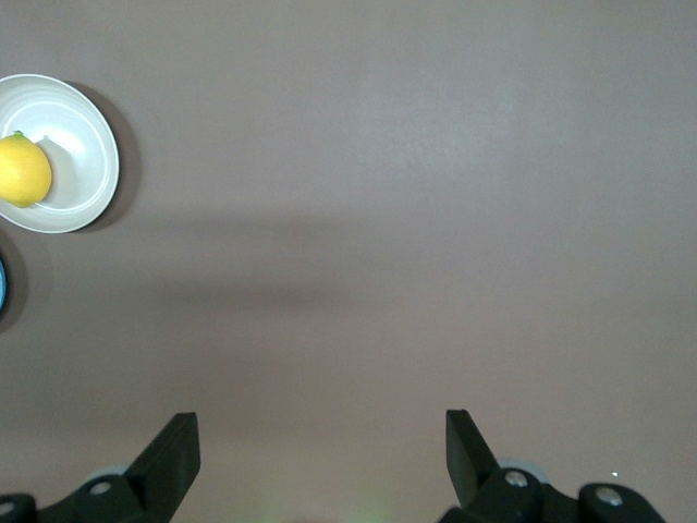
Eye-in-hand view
**Question:** Identify whichever of point 215,447 and the lemon near 23,170 lies farther from the camera.
**Answer:** Point 215,447.

**Question:** What's the range from the camera to point 366,382?
**Answer:** Approx. 61.1 cm.

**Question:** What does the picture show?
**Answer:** A yellow lemon sits on a white dish at the left of a plain greyish surface, with a bit of a blue object at the left edge and two black gripper fingers at the bottom.

**Question:** Measure the point near 86,159 to point 215,447, straight line.
**Answer:** Approx. 44.8 cm.

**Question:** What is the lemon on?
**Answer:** A white plate

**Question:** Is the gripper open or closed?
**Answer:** The gripper is open, with its fingers wide apart.

**Question:** How much farther from the camera is point 38,442 than the point near 86,159?
**Answer:** Approx. 9.2 cm.

